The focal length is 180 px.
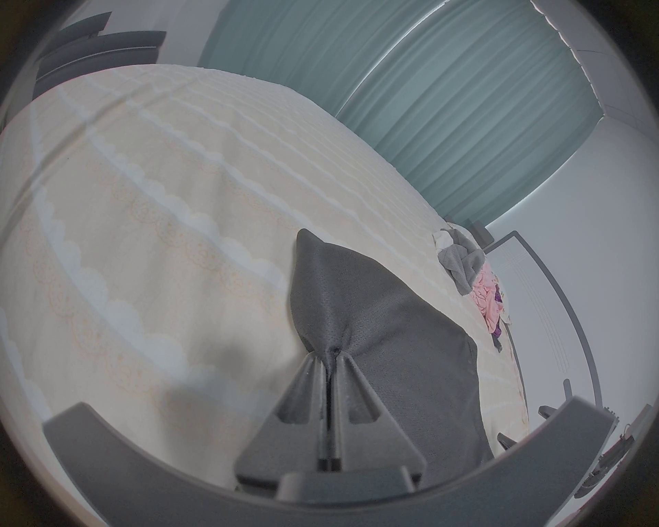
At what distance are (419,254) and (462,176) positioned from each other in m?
1.505

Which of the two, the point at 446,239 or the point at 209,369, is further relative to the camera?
the point at 446,239

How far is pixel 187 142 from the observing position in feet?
0.442

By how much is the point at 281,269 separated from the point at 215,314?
0.058 metres

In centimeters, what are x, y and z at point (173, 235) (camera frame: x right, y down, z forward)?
(-10.1, -1.9, 9.2)

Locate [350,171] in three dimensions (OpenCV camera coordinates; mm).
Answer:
(48, -209, 372)

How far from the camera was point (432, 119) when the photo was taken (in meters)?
1.007

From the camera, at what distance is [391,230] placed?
314 millimetres

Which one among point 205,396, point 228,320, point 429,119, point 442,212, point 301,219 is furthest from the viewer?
point 442,212

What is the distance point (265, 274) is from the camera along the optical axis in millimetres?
122

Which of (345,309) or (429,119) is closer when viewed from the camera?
(345,309)

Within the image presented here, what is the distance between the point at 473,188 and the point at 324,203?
1769 mm

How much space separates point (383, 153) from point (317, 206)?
1.459 m

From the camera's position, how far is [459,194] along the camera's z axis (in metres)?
1.342

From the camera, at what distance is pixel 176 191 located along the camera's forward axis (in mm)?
106

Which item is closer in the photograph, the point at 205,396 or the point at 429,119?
the point at 205,396

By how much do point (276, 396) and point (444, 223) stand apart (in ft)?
4.413

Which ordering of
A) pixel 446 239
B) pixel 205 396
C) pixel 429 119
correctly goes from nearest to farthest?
pixel 205 396 → pixel 446 239 → pixel 429 119

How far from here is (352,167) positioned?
0.397 meters

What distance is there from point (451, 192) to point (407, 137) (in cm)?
63.5

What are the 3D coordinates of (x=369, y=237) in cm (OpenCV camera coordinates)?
(5.7, -3.7, 24.4)

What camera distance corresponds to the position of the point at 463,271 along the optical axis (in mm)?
412

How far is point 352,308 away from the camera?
13.5 cm
